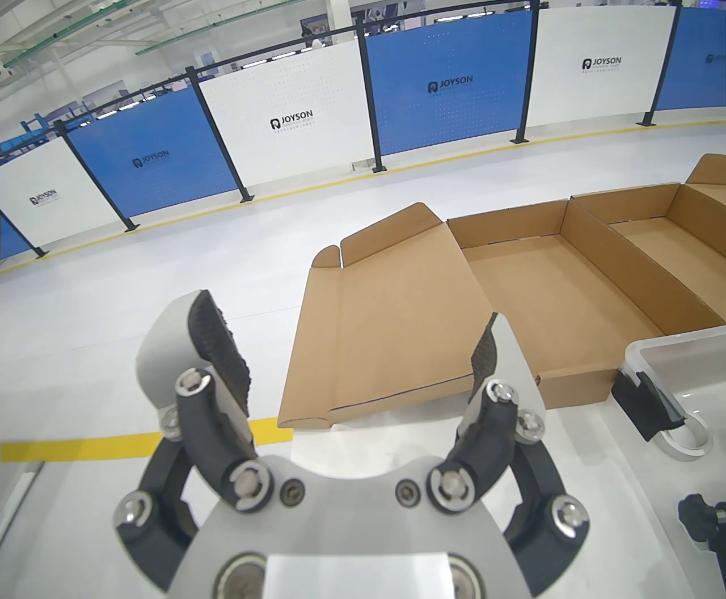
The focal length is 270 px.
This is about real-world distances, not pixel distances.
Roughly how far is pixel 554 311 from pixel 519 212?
0.195 meters

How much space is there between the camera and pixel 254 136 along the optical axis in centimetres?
247.8

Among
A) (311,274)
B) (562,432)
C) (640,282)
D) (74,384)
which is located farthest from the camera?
(74,384)

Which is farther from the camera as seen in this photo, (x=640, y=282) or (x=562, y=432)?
(x=640, y=282)

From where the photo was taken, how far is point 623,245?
345 mm

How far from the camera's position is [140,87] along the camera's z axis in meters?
2.565

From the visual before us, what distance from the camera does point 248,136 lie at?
2477mm

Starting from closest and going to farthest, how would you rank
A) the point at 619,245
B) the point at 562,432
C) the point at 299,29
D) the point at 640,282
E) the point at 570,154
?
1. the point at 562,432
2. the point at 640,282
3. the point at 619,245
4. the point at 570,154
5. the point at 299,29

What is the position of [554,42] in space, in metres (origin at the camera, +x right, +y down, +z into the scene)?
(1.752, -2.240, 2.097)

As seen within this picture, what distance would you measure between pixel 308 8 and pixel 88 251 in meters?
3.184

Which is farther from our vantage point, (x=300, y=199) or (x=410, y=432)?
(x=300, y=199)

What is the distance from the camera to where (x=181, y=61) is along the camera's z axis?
243.9 cm

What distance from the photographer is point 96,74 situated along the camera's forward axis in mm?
2457

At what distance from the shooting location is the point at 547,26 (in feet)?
6.609

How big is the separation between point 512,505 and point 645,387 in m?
0.144

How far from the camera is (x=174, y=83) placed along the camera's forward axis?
2237mm

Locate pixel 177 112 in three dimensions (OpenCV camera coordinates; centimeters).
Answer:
(-157.2, -171.1, 232.9)

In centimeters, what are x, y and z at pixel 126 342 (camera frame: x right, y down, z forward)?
(-128.8, 23.0, 149.2)

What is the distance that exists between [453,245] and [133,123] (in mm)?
3316

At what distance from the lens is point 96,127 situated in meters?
2.340

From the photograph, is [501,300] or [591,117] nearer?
[501,300]

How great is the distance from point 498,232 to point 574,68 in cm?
321.6

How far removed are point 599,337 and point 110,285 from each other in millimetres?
2774
